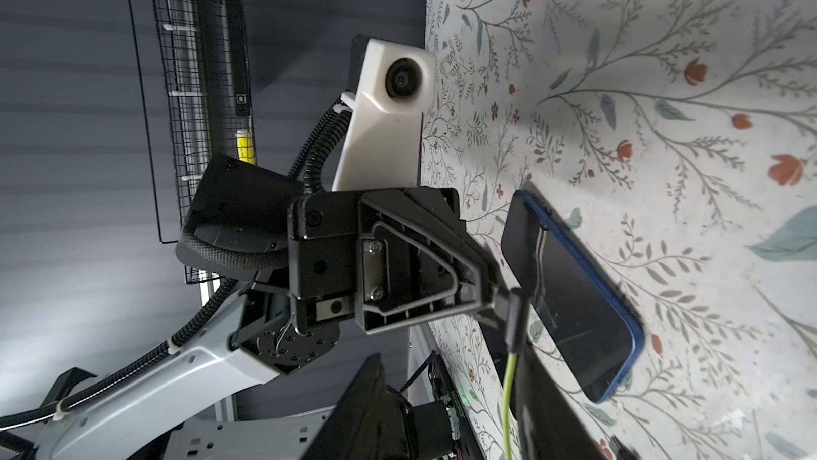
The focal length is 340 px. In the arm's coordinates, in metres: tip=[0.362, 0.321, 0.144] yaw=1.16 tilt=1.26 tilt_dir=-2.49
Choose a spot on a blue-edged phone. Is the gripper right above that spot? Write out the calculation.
Blue-edged phone: at (593, 327)
Spot straight below the gripper: (755, 317)
Gap right in the image ≈ -0.085 m
Gap up in the image ≈ -0.033 m
Image right, in the arm's axes = (cos(yaw), sin(yaw)) = (cos(1.16), sin(1.16)) = (0.399, 0.917)
Image up, in the arm's axes = (-sin(yaw), cos(yaw)) = (-0.917, 0.399)
Move = gap right × image right + gap up × image up = -0.085 × (0.399, 0.917) + (-0.033) × (-0.917, 0.399) = (-0.004, -0.091) m
Goal = tip + move = (0.362, 0.321) + (-0.004, -0.091) = (0.358, 0.230) m
Length of the move = √((-0.004)² + (-0.091)²) = 0.091 m
Lined up (within 0.02 m)? 0.091 ≥ 0.02, so no
